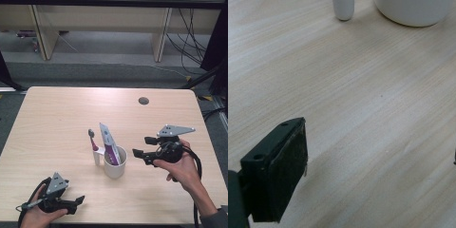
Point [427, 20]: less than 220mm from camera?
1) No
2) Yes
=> 2
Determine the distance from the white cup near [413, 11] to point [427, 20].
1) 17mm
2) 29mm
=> 1
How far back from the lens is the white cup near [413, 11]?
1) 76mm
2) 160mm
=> 2
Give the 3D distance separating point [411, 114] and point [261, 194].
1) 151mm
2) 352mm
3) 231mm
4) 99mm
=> 4
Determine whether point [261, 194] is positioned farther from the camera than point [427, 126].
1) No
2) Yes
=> 1
